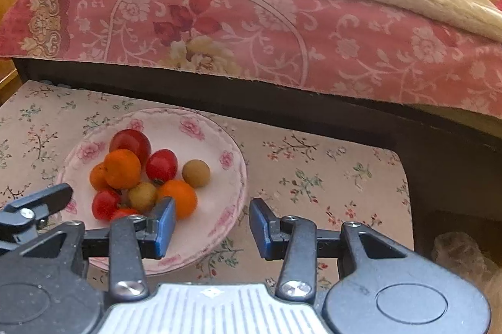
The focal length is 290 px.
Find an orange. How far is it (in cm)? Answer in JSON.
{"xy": [176, 189], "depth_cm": 23.6}
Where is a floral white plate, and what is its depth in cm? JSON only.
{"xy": [182, 132], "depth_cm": 30.4}
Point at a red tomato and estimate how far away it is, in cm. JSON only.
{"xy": [133, 140], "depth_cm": 26.3}
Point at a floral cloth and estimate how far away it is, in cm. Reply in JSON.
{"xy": [331, 182], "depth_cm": 26.8}
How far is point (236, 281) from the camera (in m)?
0.212
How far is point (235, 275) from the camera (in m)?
0.215
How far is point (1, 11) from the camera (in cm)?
60.0
